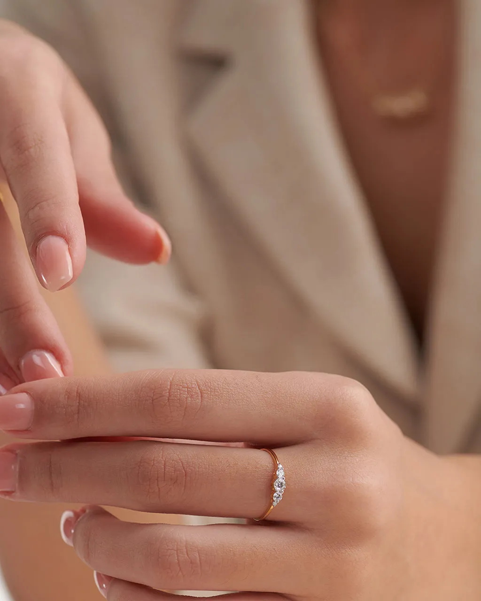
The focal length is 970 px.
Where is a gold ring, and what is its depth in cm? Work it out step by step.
Location: (275, 485)
Edges: (264, 519), (273, 450)
Apparent size = √((273 − 264)² + (519 − 450)²) = 70 px
Real size ≈ 1.6 cm
Depth = focal length × real size / apparent size = 970 × 1.6 / 70 = 22.2 cm
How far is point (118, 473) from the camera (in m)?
0.23
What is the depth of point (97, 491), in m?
0.23
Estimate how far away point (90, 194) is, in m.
0.27
